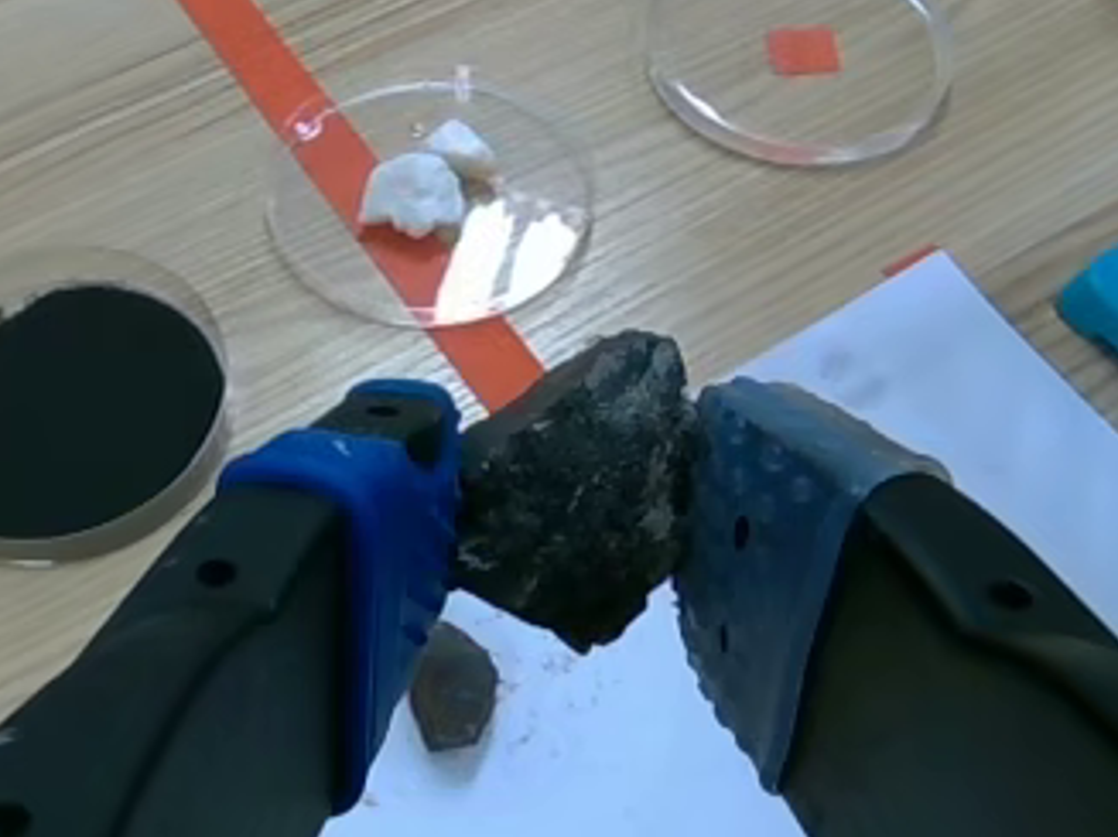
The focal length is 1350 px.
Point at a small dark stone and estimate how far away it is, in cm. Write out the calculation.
Location: (456, 678)
Edges: (431, 750), (474, 642)
Apparent size = √((474 - 431)² + (750 - 642)²) = 116 px
Physical size ≈ 2.4 cm
Depth = focal length × physical size / apparent size = 1350 × 2.4 / 116 = 27.9 cm
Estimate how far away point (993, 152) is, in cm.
38.0
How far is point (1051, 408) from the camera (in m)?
0.332
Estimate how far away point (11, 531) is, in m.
0.312
